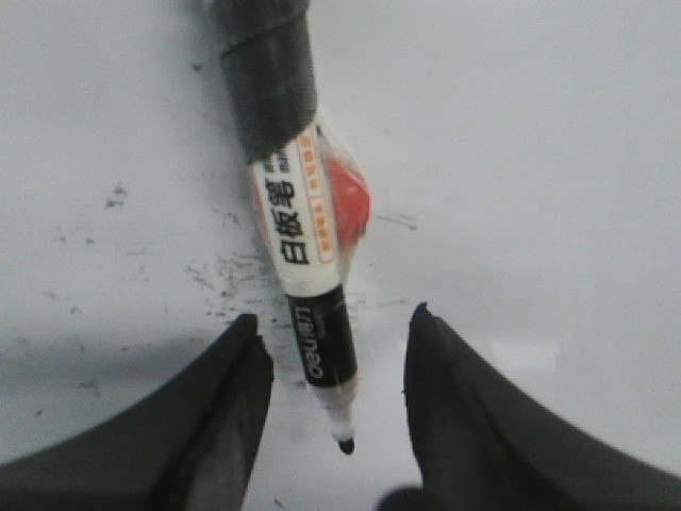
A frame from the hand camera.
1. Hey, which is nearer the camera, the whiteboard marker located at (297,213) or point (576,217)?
whiteboard marker located at (297,213)
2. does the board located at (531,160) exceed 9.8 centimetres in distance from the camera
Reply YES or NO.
YES
